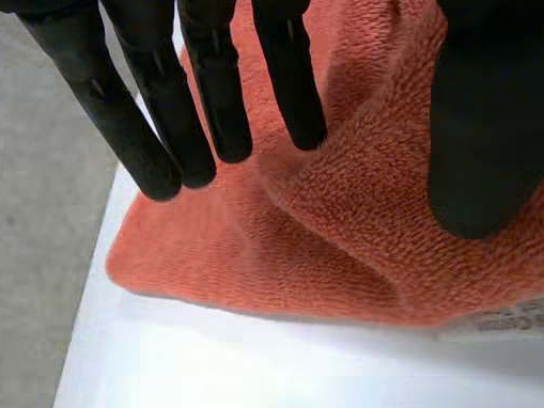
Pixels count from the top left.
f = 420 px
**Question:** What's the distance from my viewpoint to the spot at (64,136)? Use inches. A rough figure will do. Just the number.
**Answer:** 21

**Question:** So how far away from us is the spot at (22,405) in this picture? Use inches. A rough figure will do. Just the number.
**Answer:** 19

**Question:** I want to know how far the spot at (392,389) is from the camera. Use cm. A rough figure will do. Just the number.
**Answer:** 15

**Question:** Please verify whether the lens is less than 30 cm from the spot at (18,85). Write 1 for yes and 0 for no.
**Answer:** 0

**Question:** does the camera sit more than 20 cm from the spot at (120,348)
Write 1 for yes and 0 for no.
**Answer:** 1

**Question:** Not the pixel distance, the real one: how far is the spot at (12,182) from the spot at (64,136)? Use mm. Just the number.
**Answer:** 86

